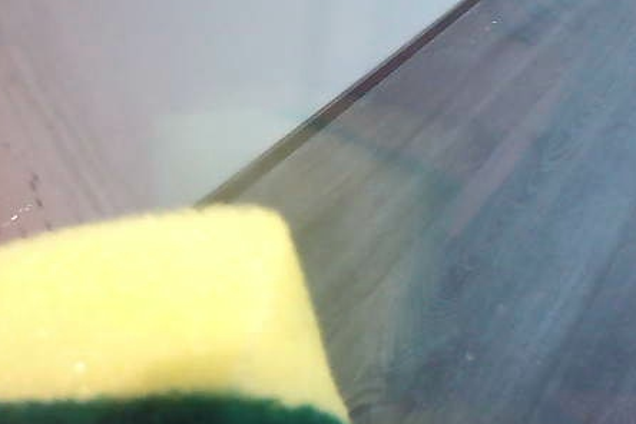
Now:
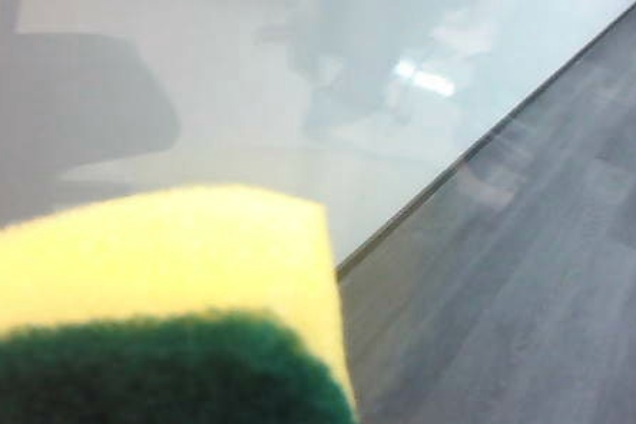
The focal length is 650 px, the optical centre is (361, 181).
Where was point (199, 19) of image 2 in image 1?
out of view
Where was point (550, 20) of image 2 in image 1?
out of view
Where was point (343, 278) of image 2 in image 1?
[368, 91]
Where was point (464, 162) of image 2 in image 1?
out of view
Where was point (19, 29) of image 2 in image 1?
out of view
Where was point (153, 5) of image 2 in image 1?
out of view
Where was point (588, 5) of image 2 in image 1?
out of view
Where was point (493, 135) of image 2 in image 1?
out of view
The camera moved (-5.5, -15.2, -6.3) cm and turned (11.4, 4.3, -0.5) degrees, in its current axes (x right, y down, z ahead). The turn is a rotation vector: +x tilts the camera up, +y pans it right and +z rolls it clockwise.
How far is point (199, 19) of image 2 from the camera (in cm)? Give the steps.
Match in image 1: out of view, so can't triangulate
Estimated depth: about 78.3 cm
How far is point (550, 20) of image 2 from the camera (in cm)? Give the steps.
Match in image 1: out of view, so can't triangulate
Estimated depth: about 234.4 cm
